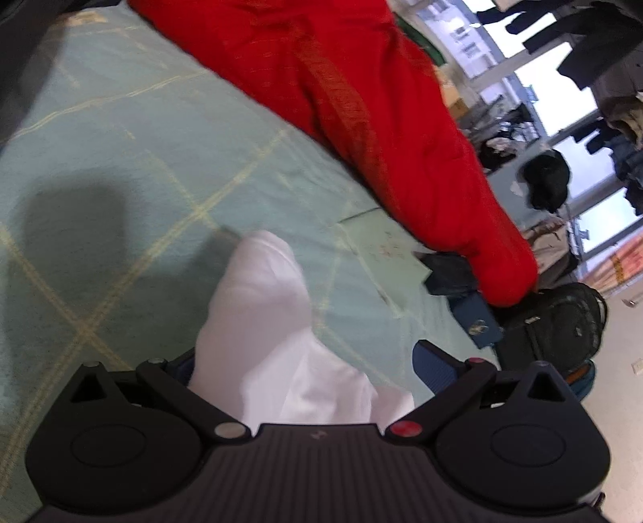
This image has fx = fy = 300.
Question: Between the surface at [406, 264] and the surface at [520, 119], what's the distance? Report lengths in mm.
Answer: 1605 millimetres

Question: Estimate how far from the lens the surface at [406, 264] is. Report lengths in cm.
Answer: The surface at [406, 264] sits about 54.0 centimetres away.

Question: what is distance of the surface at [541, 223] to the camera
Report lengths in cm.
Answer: 176.4 centimetres or so.

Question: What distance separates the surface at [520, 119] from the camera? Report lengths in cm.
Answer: The camera is 133.4 centimetres from the surface at [520, 119].

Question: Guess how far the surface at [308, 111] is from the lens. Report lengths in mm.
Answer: About 427 millimetres.

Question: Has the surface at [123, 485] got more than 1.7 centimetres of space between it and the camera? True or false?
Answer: True.

